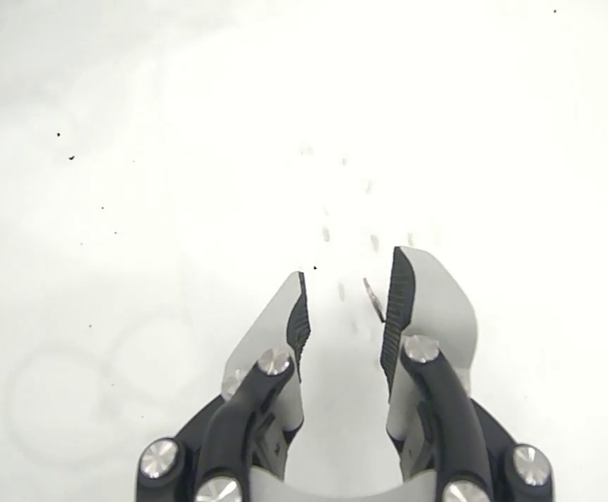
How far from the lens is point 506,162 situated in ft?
0.52

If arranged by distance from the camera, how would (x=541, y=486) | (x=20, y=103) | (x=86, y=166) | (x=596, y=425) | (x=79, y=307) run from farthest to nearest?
1. (x=20, y=103)
2. (x=86, y=166)
3. (x=79, y=307)
4. (x=596, y=425)
5. (x=541, y=486)

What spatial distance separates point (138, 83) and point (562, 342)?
26.8cm

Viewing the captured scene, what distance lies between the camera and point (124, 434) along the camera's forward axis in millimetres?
157

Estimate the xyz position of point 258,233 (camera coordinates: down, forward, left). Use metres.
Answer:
(-0.009, 0.171, 0.021)

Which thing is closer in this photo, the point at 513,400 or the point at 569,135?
the point at 513,400

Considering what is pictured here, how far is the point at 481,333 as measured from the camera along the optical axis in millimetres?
138

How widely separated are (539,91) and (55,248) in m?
0.27

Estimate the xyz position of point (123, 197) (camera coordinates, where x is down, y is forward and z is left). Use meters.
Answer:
(-0.030, 0.194, 0.099)

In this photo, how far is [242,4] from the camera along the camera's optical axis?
221 mm

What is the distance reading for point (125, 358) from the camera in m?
0.17

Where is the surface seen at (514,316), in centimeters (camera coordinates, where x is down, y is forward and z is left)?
(2.8, 13.8, -9.3)

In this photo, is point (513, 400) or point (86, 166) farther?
point (86, 166)

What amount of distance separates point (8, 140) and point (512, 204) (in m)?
0.30

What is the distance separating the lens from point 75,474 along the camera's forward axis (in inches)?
6.15

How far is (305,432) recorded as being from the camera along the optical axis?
0.463ft

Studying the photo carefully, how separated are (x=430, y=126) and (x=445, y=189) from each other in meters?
0.04

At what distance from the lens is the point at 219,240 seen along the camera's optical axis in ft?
0.57

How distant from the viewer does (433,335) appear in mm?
87

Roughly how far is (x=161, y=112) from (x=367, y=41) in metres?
0.13

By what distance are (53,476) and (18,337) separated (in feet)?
0.24

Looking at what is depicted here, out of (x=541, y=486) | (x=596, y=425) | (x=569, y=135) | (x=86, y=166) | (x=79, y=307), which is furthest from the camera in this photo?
(x=86, y=166)

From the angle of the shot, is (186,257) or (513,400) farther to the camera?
(186,257)
